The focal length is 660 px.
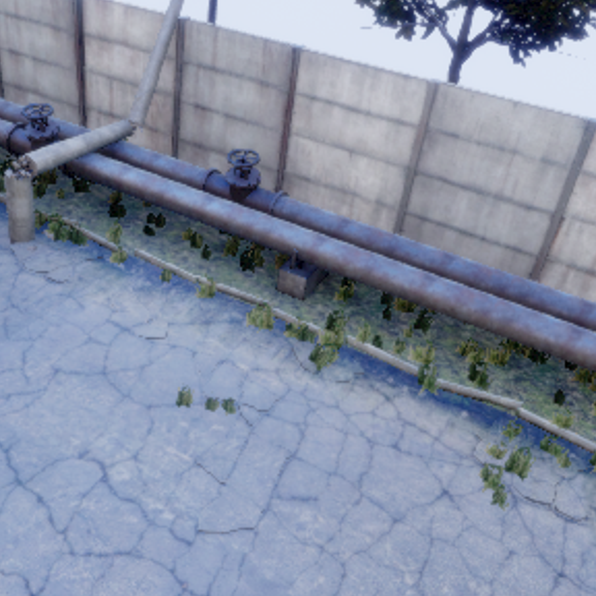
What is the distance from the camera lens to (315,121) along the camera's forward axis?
45.5 ft

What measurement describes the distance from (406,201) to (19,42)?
10.8m

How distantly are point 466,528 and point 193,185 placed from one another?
8229mm

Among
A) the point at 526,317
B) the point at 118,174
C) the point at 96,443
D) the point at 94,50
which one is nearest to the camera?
the point at 96,443

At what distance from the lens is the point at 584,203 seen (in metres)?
12.4

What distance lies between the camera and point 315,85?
13.5 metres

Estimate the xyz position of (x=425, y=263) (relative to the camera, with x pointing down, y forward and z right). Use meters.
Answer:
(-0.66, 12.02, 2.27)

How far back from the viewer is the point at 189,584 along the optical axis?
765 centimetres

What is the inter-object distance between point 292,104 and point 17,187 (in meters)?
5.84

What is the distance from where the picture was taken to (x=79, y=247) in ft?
42.2

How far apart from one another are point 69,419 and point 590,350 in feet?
25.6

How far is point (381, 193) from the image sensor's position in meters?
14.0

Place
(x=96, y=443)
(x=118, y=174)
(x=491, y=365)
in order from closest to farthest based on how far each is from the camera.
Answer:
(x=96, y=443) → (x=491, y=365) → (x=118, y=174)

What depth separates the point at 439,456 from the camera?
980 centimetres

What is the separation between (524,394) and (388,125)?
18.9ft

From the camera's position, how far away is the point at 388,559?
8.31 metres

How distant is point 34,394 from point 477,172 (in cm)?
892

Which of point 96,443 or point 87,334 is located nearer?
point 96,443

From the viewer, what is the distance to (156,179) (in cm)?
1290

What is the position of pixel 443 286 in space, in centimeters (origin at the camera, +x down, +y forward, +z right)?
(-23, 1116, 241)

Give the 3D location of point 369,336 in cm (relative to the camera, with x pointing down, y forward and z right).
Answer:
(63, 1186, 124)

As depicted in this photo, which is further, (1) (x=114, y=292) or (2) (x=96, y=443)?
(1) (x=114, y=292)

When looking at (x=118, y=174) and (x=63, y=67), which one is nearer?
(x=118, y=174)
